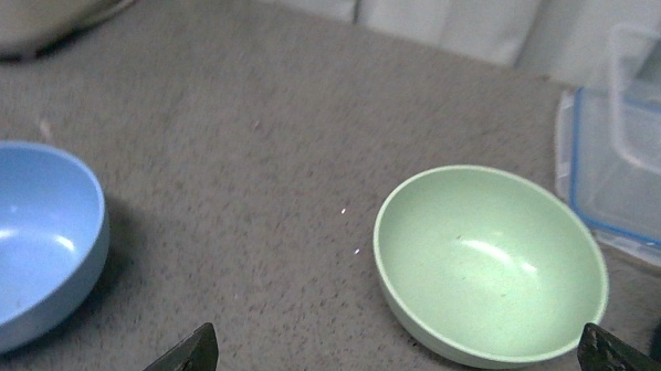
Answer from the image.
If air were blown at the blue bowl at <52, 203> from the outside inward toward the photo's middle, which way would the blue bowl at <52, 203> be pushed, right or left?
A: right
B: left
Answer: A
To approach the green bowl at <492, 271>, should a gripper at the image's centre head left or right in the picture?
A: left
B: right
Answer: B
